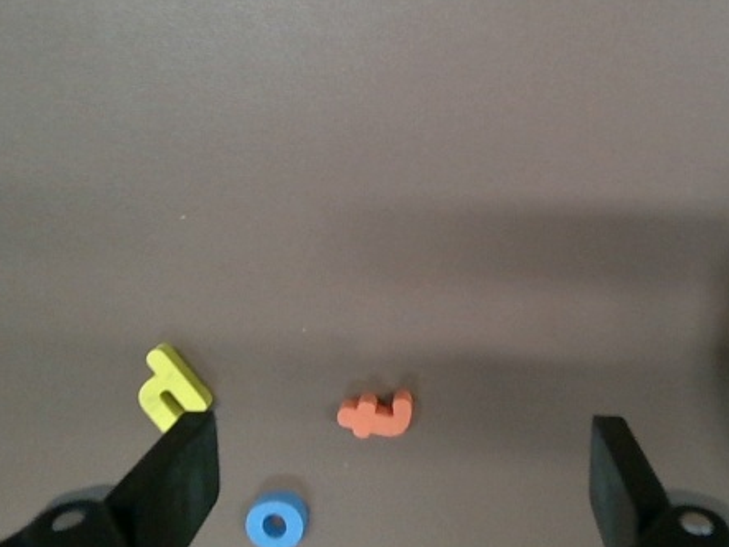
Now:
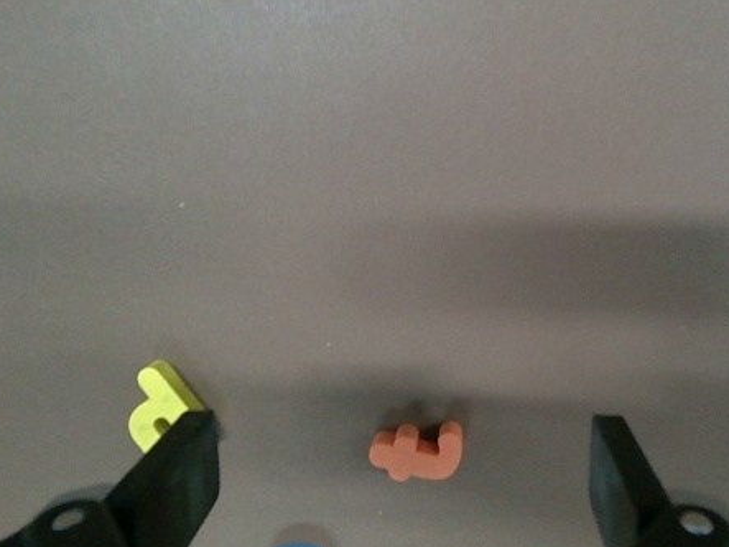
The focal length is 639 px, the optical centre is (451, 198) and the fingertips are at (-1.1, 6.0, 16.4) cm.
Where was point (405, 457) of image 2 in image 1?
[366, 419]
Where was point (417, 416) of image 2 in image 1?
[376, 385]
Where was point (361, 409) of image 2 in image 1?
[331, 379]
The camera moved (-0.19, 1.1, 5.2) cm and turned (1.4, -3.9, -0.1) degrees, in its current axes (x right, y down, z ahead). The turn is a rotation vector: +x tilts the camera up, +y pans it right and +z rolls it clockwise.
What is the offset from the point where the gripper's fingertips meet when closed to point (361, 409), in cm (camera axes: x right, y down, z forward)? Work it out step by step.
In image 1: (331, 379)
Lens distortion: small
With the camera's turn undone = (331, 379) rotated by (-1.4, 3.9, 0.1) degrees = (375, 394)
Parallax in y = 394 - 409 = -15 px
Pixels from centre = 394 - 198 = 196 px
Depth = (focal length * move down - pixels from centre * move ahead) / parallax = (639 * 1.1 - 196 * 5.2) / (-15) = (702.9 - 1019.2) / (-15) = -316.3 / (-15) = 21.1 cm
Right of the camera = (x - centre x) * depth / focal length = (361 - 451) * 21.1 / 639 = -3.0 cm
Down from the camera = (y - centre y) * depth / focal length = (409 - 198) * 21.1 / 639 = 7.0 cm
Offset = (right, down, depth) - fingertips = (-3.0, 7.0, 21.1) - (-1.1, 6.0, 16.4) = (-1.9, 1.0, 4.7) cm
Between the fingers? no
